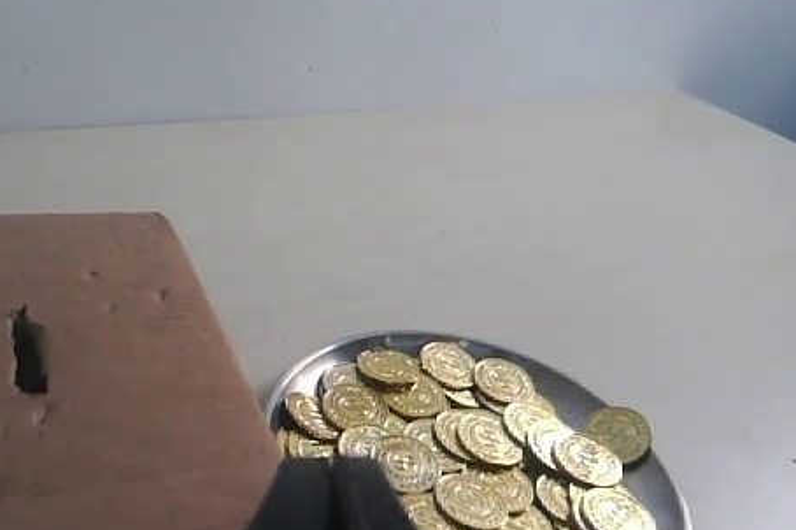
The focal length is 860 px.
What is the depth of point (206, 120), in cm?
74.5
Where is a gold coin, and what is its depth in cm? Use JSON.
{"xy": [619, 429], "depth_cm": 45.3}
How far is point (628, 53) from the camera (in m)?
1.012
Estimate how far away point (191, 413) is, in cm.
26.0
